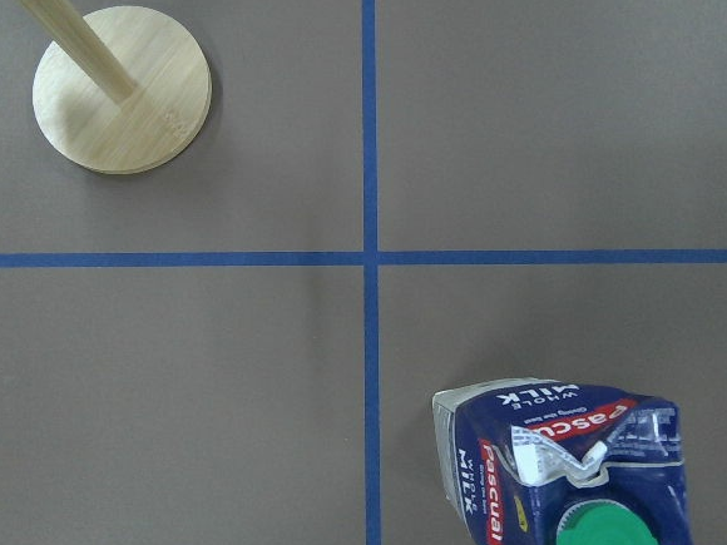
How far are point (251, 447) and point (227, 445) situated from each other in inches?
0.64

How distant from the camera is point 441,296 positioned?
1.338ft

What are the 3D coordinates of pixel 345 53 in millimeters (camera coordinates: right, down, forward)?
(-13, -164, 438)

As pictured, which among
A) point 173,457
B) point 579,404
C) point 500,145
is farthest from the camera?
point 500,145

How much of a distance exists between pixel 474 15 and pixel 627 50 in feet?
0.384

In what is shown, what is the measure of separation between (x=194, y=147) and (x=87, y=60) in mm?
88

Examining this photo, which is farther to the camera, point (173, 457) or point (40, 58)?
point (40, 58)

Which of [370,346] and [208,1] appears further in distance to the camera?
[208,1]

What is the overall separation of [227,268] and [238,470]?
13.8 centimetres

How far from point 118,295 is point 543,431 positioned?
0.306m

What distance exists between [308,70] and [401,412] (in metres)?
0.258

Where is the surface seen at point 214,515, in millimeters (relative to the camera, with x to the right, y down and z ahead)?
(-99, 162, 388)

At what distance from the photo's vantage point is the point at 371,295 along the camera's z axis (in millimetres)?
409

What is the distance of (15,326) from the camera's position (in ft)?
1.345

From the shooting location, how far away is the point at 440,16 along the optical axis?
0.442 metres

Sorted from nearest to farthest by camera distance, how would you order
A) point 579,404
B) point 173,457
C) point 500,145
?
1. point 579,404
2. point 173,457
3. point 500,145

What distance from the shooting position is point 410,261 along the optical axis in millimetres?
412

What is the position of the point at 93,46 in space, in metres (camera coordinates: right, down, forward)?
(-0.167, -0.140, 0.365)

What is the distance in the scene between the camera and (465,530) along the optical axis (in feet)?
1.257

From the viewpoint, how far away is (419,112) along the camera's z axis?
43.0 centimetres

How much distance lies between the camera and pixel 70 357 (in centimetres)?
40.6

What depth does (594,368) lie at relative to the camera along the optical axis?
39.8cm
